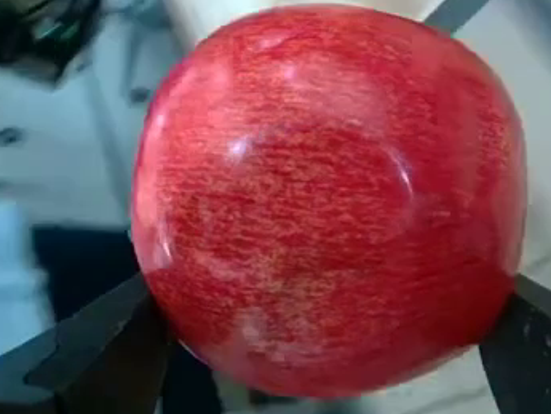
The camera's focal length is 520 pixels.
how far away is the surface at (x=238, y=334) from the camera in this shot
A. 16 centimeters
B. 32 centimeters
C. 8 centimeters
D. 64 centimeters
C
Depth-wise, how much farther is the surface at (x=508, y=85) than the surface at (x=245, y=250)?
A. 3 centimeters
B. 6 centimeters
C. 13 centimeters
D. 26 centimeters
D
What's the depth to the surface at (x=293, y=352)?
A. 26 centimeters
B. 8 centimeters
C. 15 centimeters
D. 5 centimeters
B
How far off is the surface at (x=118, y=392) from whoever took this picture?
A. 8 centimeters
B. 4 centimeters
A
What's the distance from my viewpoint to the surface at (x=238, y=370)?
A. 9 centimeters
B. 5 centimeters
A
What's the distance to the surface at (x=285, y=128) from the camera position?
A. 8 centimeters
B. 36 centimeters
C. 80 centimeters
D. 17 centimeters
A
